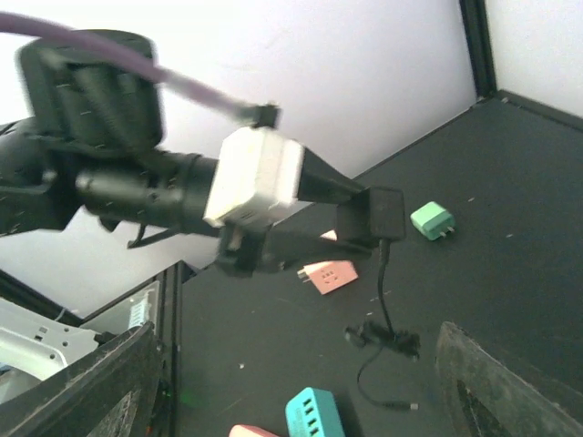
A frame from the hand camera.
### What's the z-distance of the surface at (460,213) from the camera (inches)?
~20.2 in

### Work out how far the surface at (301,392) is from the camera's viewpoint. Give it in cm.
~40.3 cm

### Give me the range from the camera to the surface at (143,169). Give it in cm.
~23.6 cm

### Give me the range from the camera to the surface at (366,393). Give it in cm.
~40.5 cm

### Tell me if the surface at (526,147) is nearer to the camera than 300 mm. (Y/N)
N

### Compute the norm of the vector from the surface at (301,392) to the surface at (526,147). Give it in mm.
~481 mm

